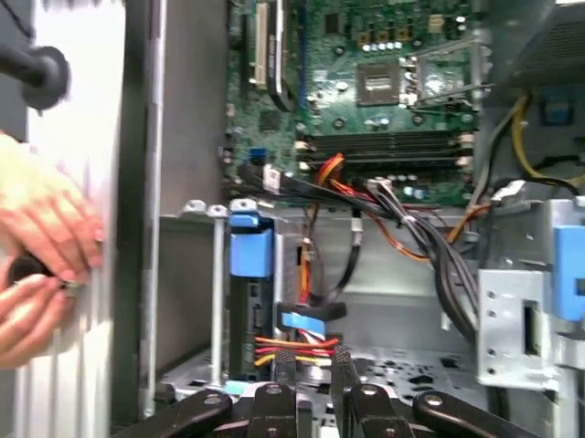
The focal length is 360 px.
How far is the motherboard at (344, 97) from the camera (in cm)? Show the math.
Real size ≈ 24.6 cm
Opposite edges: (229, 92), (478, 104)
Apparent size = √((478 - 229)² + (104 - 92)²) = 249 px
Distance from the camera = focal length · real size / apparent size = 360 · 24.6 / 249 = 35.6 cm
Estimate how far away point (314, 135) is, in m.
0.362
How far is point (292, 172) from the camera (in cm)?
36.7
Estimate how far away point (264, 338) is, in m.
0.222
